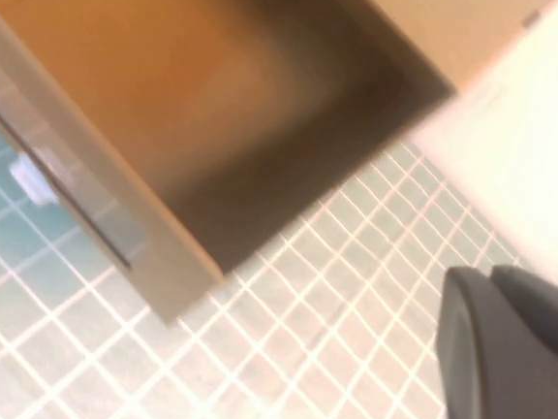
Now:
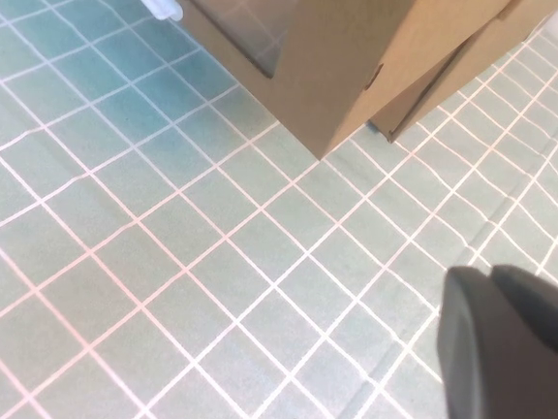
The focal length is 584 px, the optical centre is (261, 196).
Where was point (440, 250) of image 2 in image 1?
[281, 357]
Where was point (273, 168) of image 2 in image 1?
hidden
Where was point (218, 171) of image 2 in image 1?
[90, 291]
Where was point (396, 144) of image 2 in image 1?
[256, 254]
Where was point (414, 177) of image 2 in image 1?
[267, 286]
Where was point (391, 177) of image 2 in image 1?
[248, 287]
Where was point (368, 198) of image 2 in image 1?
[225, 309]
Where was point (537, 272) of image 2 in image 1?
[360, 371]
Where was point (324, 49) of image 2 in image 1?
[163, 274]
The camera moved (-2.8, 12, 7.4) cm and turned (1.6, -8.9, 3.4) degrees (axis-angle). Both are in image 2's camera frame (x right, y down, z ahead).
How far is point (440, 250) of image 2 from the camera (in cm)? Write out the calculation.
Same point in image 1: (281, 357)
Lens distortion: small
Without the rotation = (281, 357) rotated by (-1.6, 8.9, -3.4) degrees = (384, 374)
Parallax in y = 374 − 250 = 124 px
Pixels from centre = 374 − 196 = 178 px
Depth = (focal length × move down − pixels from centre × move ahead) / parallax = (584 × 12 − 178 × 7.4) / 124 = (7008 − 1317.2) / 124 = 5690.8 / 124 = 45.9 cm
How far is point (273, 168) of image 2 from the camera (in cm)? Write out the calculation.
Same point in image 1: hidden, so can't triangulate
Depth by eye ≈ 46.2 cm
